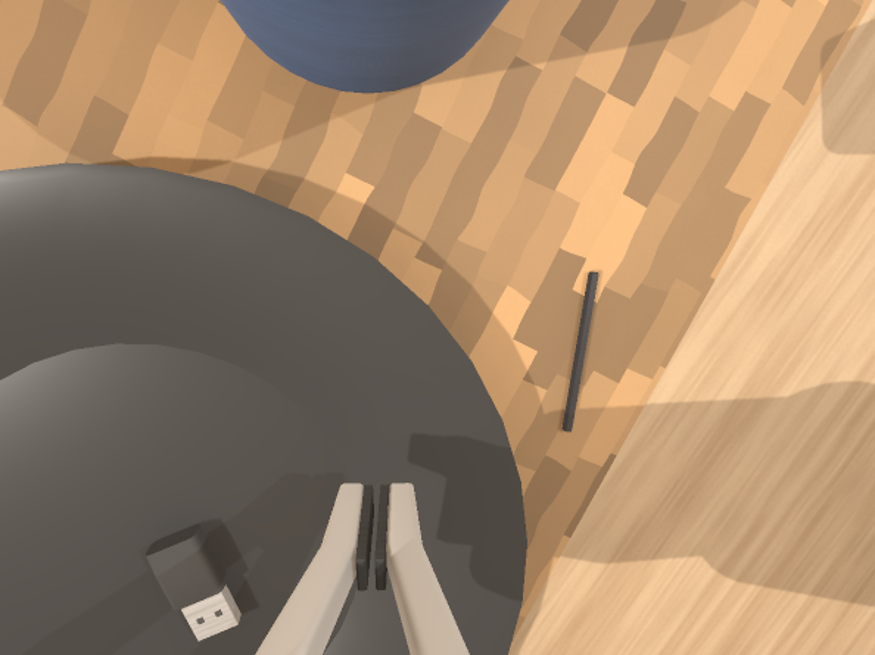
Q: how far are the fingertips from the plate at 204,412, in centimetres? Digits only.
5.5

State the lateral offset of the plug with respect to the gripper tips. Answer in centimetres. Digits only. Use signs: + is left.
+5.1

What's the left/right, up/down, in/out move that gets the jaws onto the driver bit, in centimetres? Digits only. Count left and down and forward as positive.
(-5.6, -1.5, +4.1)

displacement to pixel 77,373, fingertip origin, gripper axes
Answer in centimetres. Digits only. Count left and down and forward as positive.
(+7.9, -1.8, +2.7)

